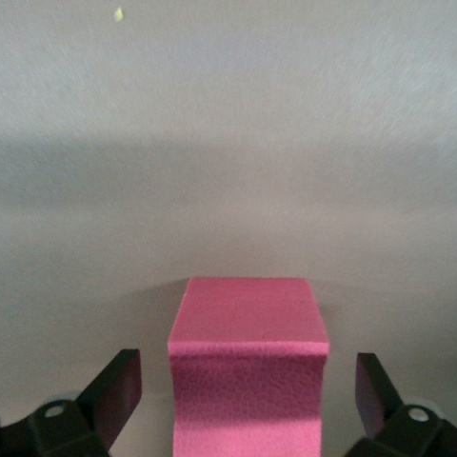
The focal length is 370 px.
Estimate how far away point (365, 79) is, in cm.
16.5
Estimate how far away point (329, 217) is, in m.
0.182
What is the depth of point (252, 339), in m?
0.135
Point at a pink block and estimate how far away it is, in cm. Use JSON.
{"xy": [248, 342], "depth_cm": 13.4}
